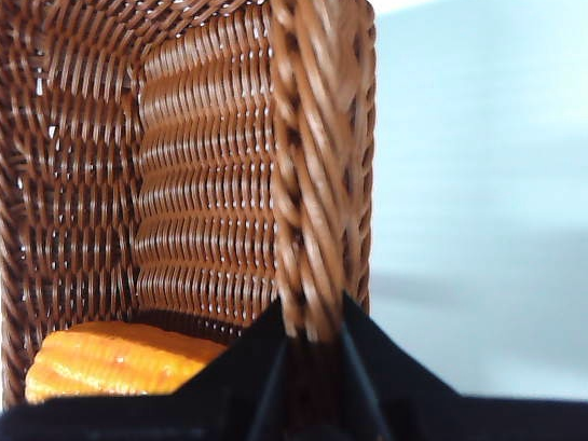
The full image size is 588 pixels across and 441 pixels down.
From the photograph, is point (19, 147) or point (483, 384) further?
point (483, 384)

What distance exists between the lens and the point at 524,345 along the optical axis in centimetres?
23.6

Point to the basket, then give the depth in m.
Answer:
(315, 166), 0.105 m

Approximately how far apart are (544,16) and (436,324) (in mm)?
186

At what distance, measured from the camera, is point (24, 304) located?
21.8 centimetres

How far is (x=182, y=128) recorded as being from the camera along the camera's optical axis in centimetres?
22.6

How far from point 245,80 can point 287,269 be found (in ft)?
0.390

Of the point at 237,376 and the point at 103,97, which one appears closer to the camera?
the point at 237,376

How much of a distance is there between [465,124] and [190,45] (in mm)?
162

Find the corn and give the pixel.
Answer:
(122, 360)

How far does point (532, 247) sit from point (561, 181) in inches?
1.46

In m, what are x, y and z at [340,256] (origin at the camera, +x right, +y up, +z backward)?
(0.010, -0.008, -0.108)

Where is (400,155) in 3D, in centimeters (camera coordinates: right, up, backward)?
(6.7, 4.1, -30.2)

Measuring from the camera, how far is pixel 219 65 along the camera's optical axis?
212mm

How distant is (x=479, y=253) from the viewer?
259 mm

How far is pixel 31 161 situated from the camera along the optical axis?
22.3 cm

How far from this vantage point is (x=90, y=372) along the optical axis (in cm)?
19.7

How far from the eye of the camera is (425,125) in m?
0.297

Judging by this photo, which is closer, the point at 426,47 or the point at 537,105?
the point at 537,105
